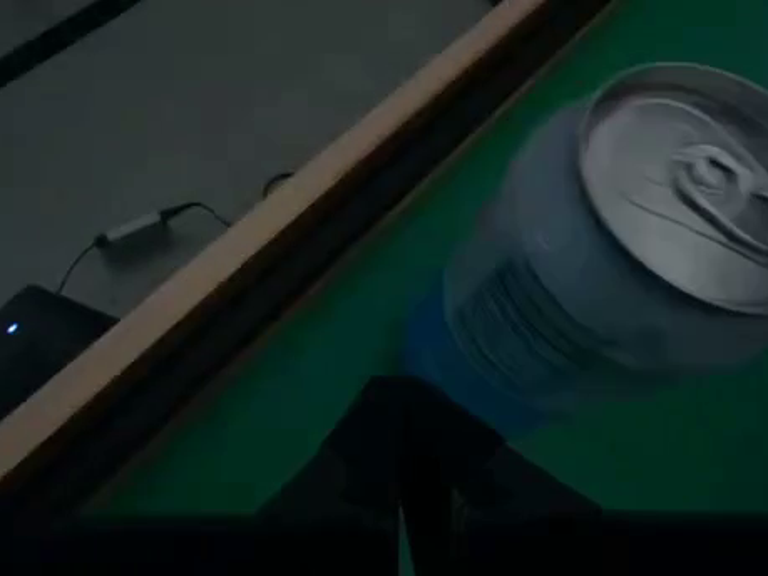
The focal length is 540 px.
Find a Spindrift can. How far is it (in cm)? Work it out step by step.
Location: (666, 231)
Edges: (525, 142), (708, 371)
Size in pixels = sqrt((708 - 525)^2 + (371 - 142)^2) = 293 px
Actual size: about 5.9 cm
Depth = focal length * actual size / size in pixels = 540 * 5.9 / 293 = 10.9 cm
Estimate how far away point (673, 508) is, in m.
0.205
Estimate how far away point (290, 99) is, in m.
1.284
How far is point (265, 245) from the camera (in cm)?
20.7
